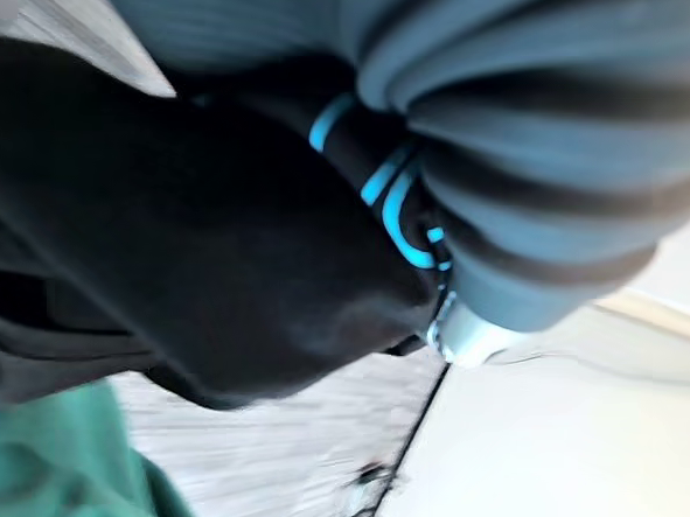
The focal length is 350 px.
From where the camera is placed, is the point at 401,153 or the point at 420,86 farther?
the point at 401,153

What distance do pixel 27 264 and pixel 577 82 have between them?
11.1cm

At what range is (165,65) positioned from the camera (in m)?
0.080

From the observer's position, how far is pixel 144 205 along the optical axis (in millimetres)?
74

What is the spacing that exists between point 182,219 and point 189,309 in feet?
0.062

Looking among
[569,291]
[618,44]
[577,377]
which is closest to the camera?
[618,44]

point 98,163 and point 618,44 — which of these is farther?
point 98,163

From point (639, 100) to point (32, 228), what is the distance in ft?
0.325

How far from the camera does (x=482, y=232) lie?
0.216 ft

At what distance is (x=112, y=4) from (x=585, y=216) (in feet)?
0.329

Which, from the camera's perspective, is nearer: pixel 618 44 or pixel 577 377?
pixel 618 44

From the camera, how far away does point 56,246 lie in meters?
0.072

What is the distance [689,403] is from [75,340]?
185.7 centimetres

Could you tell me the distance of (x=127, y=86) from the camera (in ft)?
0.270

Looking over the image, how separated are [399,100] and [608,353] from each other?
71.66 inches

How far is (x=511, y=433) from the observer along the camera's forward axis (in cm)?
153.9

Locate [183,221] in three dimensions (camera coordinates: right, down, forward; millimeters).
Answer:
(-33, -8, 76)

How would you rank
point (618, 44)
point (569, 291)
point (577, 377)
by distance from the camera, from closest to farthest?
1. point (618, 44)
2. point (569, 291)
3. point (577, 377)

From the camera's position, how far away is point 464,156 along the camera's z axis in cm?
6.1

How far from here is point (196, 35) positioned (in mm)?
71

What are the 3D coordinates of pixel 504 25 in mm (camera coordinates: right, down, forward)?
(19, -28, 42)

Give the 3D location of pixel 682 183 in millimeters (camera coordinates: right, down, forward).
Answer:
(45, -10, 45)

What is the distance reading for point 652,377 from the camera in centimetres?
132.6
